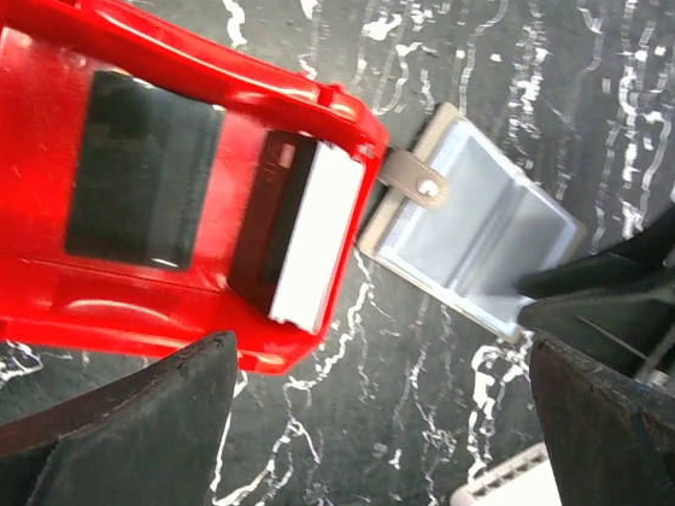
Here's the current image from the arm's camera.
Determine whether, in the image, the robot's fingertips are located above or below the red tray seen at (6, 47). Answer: below
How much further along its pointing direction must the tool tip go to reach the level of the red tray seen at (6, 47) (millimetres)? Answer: ~127 millimetres
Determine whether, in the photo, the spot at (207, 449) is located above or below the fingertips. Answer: below
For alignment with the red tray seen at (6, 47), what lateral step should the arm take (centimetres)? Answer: 15.5 centimetres to the left
